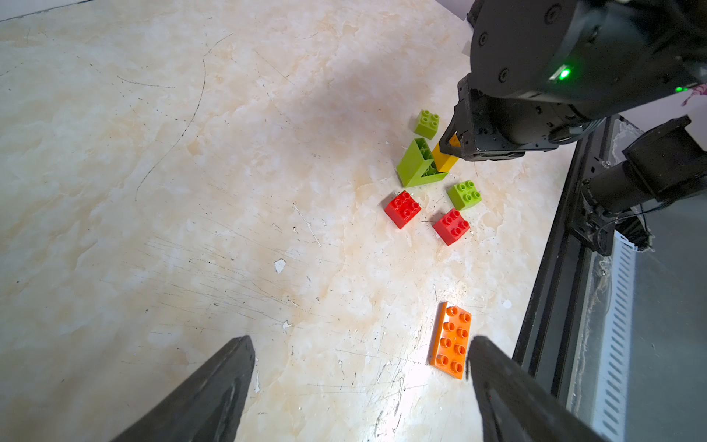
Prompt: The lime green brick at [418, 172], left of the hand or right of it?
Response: Right.

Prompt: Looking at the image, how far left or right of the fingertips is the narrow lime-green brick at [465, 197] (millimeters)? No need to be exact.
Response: 147 millimeters to the right.

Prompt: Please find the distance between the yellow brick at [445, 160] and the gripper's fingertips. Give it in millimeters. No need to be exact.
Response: 274 millimeters.

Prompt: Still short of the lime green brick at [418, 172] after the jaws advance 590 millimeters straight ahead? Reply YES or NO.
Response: NO.

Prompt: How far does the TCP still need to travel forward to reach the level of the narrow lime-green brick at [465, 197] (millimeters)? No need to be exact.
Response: 241 millimeters.

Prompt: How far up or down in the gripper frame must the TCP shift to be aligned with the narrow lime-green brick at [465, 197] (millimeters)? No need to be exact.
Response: 45 millimeters down.

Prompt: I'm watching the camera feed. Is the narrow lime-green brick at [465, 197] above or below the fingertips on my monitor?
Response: Above.

